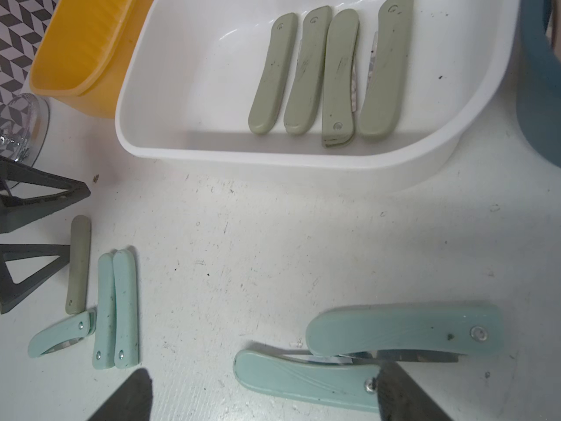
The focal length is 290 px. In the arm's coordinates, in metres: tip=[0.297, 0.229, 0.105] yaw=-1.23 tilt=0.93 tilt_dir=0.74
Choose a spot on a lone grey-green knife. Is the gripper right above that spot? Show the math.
Lone grey-green knife: at (79, 267)
Where the gripper would land: (321, 363)
Error right in the image ≈ -0.239 m
Error up in the image ≈ 0.072 m
Image right, in the arm's axes = (cos(yaw), sin(yaw)) = (cos(-1.23), sin(-1.23)) = (0.334, -0.942)
Image up, in the arm's axes = (-sin(yaw), cos(yaw)) = (0.942, 0.334)
Move = error right × image right + error up × image up = -0.239 × (0.334, -0.942) + 0.072 × (0.942, 0.334) = (-0.012, 0.249) m
Target = tip + move = (0.297, 0.229) + (-0.012, 0.249) = (0.285, 0.478) m
Length of the move = √((-0.012)² + 0.249²) = 0.249 m
Lined up (within 0.02 m)? 0.249 ≥ 0.02, so no
